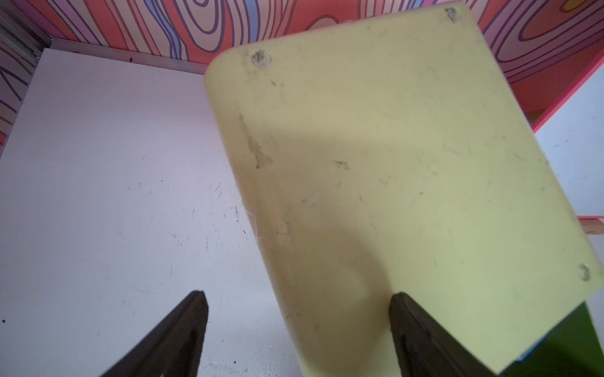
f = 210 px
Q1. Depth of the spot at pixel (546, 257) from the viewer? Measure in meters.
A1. 0.123m

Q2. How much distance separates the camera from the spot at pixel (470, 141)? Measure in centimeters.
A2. 12.4cm

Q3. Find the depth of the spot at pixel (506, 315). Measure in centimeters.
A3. 11.2cm

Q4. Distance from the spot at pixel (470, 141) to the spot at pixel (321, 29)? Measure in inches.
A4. 4.2in

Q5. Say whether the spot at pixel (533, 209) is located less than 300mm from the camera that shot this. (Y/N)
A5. Y

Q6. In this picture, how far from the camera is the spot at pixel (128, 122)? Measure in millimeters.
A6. 316mm

